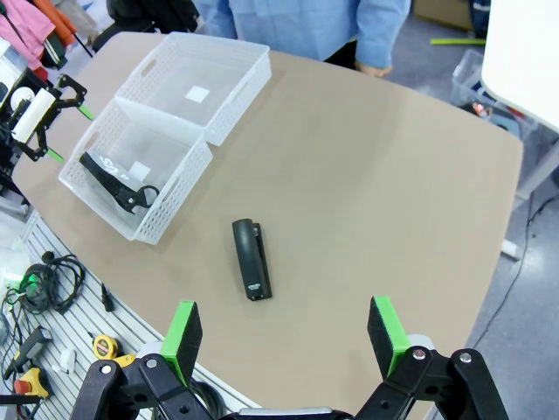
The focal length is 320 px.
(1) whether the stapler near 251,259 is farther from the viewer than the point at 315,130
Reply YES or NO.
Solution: NO
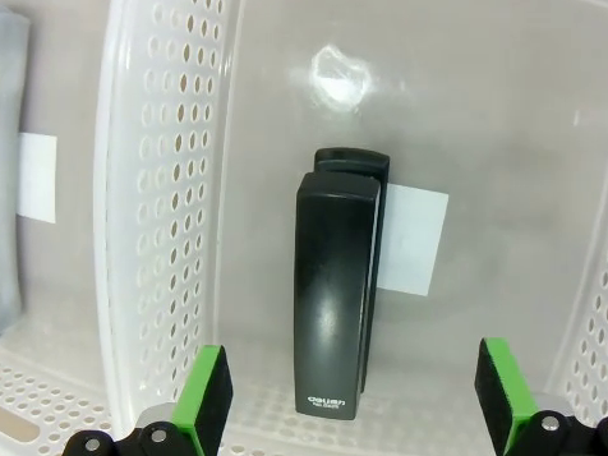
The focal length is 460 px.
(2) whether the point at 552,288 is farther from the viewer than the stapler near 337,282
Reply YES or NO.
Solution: YES
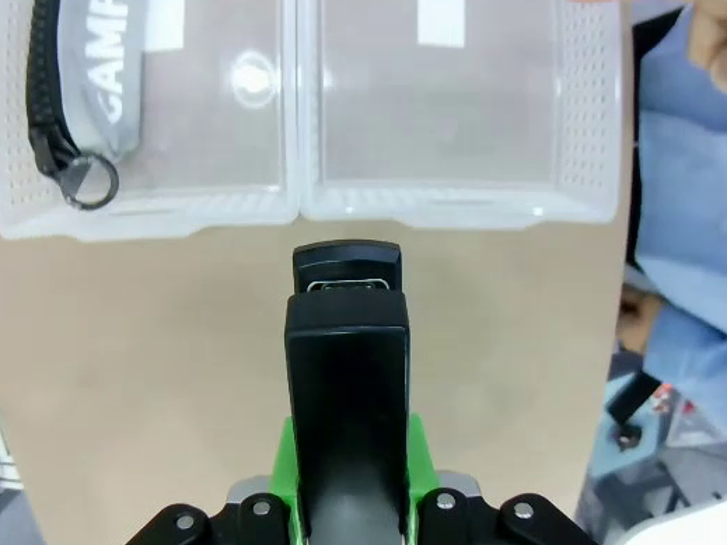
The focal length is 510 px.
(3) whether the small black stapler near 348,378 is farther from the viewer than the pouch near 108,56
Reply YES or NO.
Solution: NO
